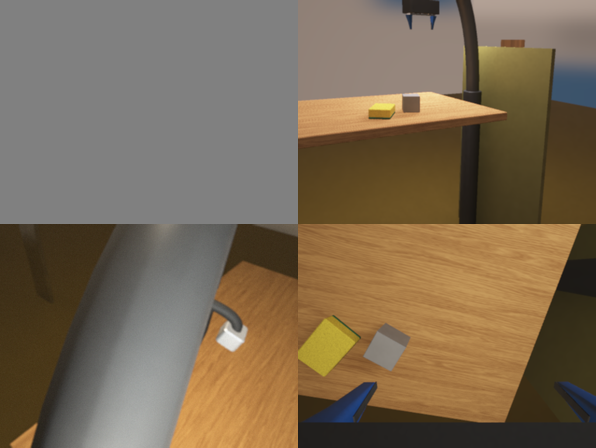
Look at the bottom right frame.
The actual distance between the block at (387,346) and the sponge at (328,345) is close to 13cm.
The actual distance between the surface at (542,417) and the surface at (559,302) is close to 109cm.
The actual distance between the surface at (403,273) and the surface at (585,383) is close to 54cm.
